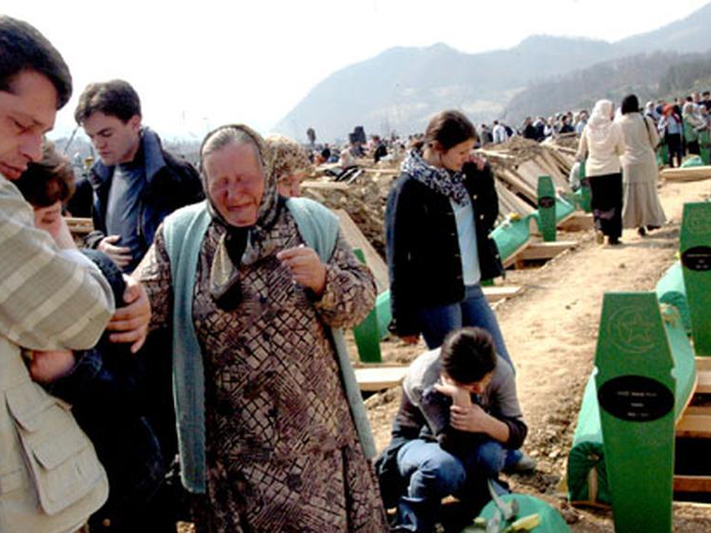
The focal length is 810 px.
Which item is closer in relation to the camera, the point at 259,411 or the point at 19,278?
the point at 19,278

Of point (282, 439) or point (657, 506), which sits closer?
point (282, 439)

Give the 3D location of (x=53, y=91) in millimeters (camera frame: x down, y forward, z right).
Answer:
(-338, 1572, -584)

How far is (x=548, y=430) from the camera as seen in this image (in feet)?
15.4

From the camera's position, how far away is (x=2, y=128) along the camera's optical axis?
4.99 ft

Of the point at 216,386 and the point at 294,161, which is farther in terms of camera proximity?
the point at 294,161

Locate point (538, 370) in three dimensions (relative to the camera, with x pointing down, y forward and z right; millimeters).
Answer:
(759, 5885, 1340)

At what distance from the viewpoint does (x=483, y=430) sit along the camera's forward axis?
10.9ft

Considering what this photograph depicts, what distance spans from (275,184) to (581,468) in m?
2.20

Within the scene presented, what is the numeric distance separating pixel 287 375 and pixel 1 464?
0.92 meters

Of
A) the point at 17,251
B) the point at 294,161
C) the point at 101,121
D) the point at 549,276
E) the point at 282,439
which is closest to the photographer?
the point at 17,251

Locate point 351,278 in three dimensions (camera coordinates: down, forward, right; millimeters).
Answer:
(33, 2292, -11)

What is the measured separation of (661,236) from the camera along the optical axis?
1082cm

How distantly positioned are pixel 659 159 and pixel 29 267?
22609mm

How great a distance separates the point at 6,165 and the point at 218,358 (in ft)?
2.91

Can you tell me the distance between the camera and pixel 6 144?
5.06 feet

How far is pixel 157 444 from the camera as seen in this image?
80.2 inches

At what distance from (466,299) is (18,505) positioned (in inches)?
115

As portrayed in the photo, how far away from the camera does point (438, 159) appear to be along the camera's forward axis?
3.85 meters

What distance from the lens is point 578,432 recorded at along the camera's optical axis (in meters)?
3.82

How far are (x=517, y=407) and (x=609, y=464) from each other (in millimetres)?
451

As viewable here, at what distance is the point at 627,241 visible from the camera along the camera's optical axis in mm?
10752

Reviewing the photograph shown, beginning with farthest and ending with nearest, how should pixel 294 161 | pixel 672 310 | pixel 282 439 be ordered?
pixel 672 310, pixel 294 161, pixel 282 439
